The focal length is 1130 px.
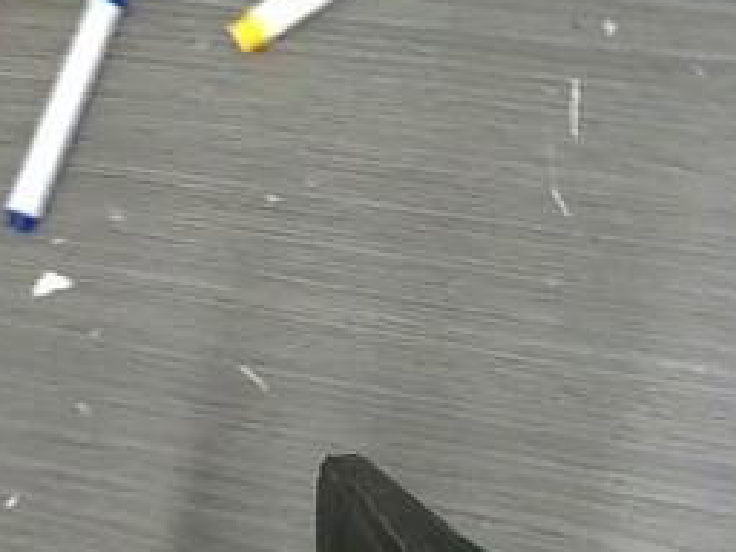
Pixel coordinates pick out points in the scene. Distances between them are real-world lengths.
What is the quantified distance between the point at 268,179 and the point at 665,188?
0.11m

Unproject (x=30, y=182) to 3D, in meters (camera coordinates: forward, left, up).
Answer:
(0.314, 0.096, 0.027)

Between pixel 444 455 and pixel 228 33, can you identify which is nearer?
pixel 444 455

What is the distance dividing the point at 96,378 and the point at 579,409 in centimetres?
13.1

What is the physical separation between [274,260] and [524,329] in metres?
0.07

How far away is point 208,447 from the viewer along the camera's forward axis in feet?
1.01

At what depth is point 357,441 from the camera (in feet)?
1.01

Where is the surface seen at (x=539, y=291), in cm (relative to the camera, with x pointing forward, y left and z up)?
(31.6, -4.4, -0.5)

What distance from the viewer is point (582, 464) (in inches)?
12.08

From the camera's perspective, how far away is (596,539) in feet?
0.99

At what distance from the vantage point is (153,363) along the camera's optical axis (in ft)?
1.02

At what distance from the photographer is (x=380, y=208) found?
0.32m

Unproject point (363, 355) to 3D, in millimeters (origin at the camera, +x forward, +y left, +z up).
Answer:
(312, 2, -22)

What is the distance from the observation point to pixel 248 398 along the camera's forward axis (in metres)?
0.31

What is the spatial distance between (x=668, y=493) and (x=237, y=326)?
12.0 cm

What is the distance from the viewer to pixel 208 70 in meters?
0.33

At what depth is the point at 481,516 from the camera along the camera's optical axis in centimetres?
30.4

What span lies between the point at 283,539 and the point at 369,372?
5.1cm

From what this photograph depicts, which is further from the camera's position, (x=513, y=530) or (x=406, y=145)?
(x=406, y=145)

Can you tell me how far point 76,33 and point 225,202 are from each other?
70mm
